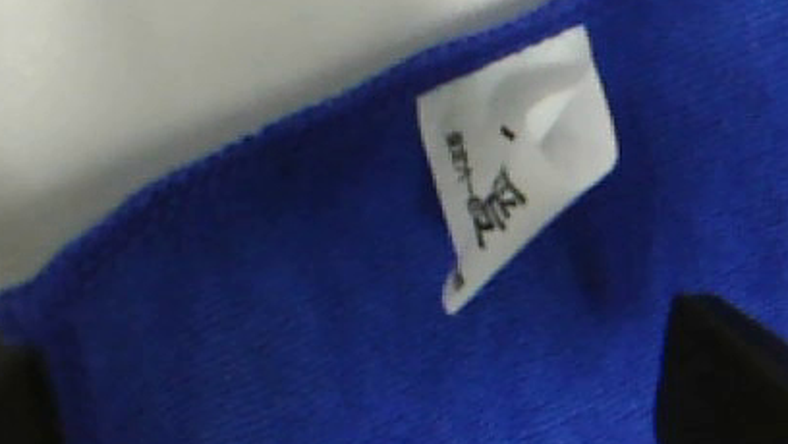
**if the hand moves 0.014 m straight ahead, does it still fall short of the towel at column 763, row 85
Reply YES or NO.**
YES.

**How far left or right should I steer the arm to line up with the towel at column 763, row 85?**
Right: 57 mm.

